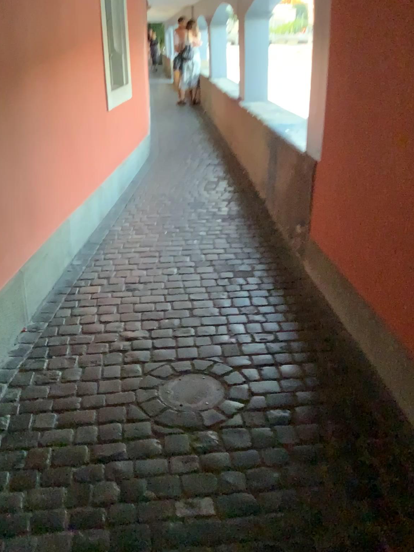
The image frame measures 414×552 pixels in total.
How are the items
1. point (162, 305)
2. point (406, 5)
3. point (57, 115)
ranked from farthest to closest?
point (57, 115), point (162, 305), point (406, 5)

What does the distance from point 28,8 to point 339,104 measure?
156cm

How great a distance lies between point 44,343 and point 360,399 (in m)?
1.38

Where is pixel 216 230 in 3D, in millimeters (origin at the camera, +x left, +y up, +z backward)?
(-62, 315, -3955)

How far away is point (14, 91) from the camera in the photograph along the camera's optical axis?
99.5 inches

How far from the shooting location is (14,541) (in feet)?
5.29

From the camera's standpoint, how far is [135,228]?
402 centimetres

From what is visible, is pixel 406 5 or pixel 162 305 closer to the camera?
pixel 406 5

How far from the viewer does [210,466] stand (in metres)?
1.86

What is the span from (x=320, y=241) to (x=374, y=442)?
136cm

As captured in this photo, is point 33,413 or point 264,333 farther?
point 264,333

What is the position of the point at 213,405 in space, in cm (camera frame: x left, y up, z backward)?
(-2, -48, -215)

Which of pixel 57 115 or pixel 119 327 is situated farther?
pixel 57 115

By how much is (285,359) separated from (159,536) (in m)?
1.00

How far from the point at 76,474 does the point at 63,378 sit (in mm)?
560

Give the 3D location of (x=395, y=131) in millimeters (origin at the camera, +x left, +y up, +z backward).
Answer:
(-692, 529, -2069)

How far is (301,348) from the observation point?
2.51 m

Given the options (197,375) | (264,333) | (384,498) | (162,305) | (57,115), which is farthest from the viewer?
(57,115)

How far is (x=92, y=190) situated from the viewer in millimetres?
4022

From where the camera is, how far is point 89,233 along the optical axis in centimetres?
390

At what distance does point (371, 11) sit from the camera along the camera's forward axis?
2218 mm

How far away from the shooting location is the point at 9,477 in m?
1.83

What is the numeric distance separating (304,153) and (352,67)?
122cm
